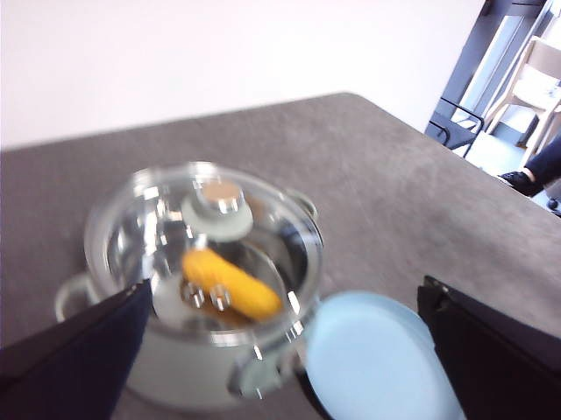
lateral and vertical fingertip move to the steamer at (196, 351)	Left: 76 millimetres / down: 159 millimetres
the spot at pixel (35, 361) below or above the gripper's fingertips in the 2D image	Below
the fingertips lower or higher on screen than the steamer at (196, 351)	Higher
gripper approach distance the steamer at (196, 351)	160 millimetres
